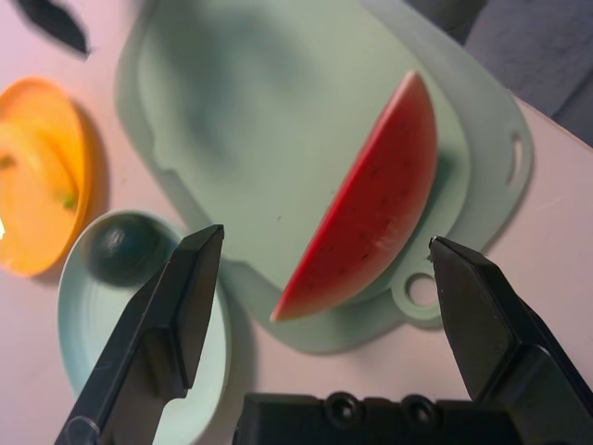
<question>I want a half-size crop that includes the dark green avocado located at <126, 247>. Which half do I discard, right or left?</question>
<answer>Right.</answer>
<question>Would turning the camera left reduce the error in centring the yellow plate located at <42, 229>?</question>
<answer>Yes.</answer>
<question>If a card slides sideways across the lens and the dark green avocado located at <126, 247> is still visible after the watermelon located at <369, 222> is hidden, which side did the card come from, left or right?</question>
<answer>Right.</answer>
